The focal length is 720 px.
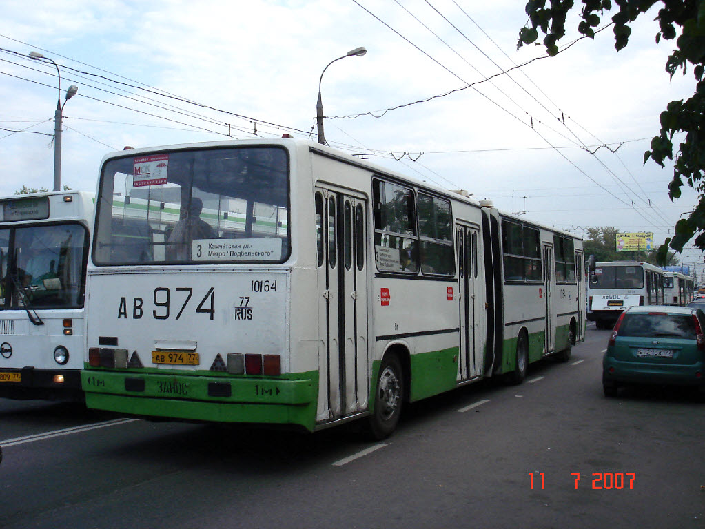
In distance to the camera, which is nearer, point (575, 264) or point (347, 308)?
point (347, 308)

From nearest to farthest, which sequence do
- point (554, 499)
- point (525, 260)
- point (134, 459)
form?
point (554, 499), point (134, 459), point (525, 260)

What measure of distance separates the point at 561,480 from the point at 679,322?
20.2ft

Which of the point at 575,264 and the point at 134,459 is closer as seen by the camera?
the point at 134,459

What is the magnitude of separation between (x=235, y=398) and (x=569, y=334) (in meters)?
13.4

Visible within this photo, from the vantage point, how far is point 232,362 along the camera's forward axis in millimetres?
6512

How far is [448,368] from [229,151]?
478cm

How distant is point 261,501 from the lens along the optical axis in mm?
5777

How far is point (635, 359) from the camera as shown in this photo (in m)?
11.5

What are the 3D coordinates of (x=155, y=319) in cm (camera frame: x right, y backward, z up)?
(-191, -696, -53)

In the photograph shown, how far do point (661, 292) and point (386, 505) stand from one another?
38.4 meters

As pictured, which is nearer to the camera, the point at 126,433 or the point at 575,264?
the point at 126,433

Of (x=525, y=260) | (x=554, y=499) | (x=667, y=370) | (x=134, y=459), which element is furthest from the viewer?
(x=525, y=260)

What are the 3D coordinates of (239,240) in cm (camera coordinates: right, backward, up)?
(-106, -673, 23)

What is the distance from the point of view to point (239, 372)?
646 cm

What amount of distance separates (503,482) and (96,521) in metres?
3.46

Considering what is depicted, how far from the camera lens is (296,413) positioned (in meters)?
6.30

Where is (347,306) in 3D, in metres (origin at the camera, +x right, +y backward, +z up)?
(-0.05, -7.38, -0.43)

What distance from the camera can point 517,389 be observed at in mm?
12969

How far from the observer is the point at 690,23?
3.77 metres

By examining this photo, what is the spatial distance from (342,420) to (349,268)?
156cm

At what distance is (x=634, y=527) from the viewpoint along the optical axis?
5316 millimetres

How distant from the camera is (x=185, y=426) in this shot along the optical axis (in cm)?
916
